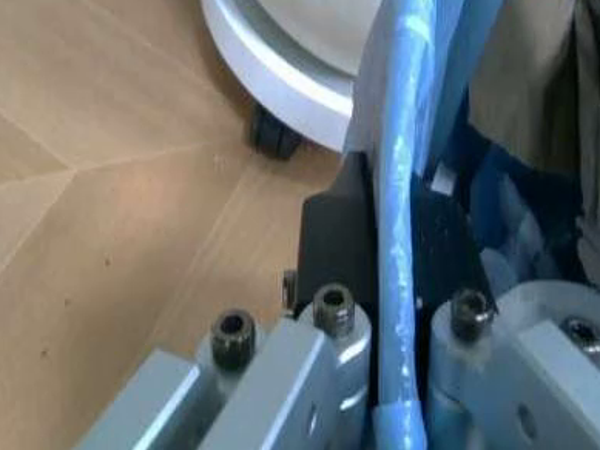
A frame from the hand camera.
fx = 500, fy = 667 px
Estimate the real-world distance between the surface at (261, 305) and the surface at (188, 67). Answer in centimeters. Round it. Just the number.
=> 23
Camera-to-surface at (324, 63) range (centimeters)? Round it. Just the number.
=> 44
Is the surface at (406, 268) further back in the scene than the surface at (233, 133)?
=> No
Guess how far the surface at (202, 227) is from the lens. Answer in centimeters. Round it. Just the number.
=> 50
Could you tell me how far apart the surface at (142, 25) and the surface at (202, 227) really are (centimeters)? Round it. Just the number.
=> 22
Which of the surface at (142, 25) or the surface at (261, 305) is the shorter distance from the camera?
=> surface at (261, 305)
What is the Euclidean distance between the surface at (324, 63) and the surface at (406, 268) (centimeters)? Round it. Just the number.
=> 36
